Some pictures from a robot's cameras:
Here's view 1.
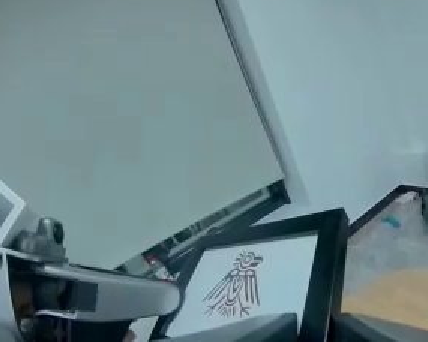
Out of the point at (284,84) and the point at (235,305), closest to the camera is the point at (235,305).
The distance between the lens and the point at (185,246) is 1.51 meters.
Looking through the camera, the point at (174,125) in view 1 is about 1.26 meters away.
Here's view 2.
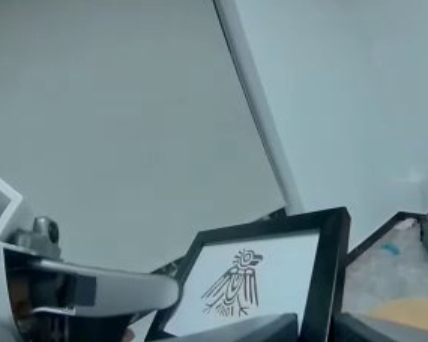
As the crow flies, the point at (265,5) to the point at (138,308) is 1.60 meters.
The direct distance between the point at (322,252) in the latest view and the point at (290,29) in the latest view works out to 1.56 meters.
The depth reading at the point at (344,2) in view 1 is 1.26 meters.
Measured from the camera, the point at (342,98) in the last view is 1.35 meters away.
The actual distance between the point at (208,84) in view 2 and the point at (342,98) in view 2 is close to 0.88 meters.
